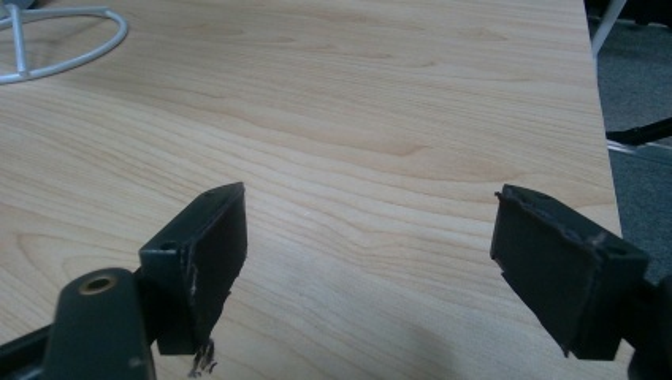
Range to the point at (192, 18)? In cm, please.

32.6 centimetres or so.

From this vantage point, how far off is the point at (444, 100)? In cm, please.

Depth: 22.0 centimetres.

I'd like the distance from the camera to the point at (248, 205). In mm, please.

That's 164 millimetres.

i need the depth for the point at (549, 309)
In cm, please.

It's roughly 7.7 centimetres from the lens.

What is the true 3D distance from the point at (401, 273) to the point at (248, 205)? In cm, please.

7.7 centimetres

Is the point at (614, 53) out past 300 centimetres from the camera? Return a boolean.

false

